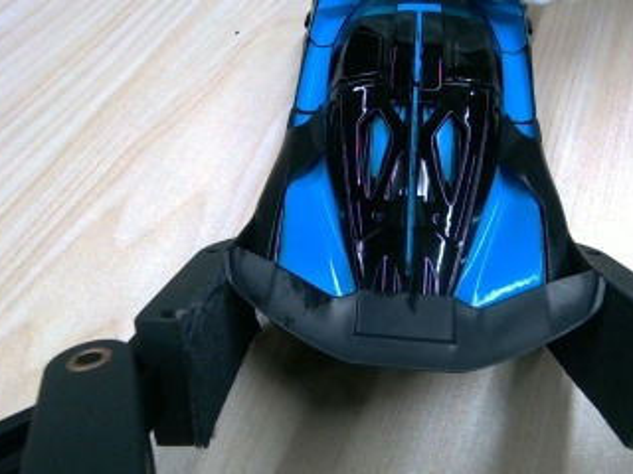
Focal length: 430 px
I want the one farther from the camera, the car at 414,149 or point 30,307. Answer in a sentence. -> Point 30,307 is the farther one.
